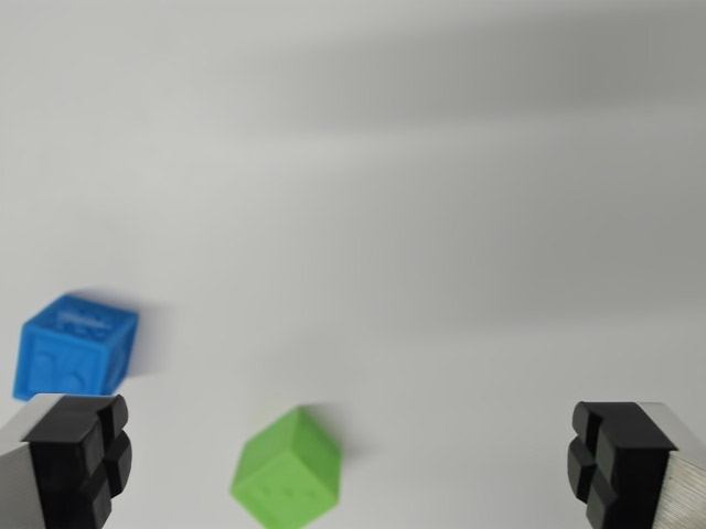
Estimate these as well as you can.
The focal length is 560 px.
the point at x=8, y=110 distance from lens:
14 in
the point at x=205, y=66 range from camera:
14 in
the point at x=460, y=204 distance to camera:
15 in
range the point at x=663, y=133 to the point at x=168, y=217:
13 in
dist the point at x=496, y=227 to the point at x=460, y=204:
1 in
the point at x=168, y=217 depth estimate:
15 in
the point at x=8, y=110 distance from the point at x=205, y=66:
5 in
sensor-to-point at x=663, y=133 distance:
14 in
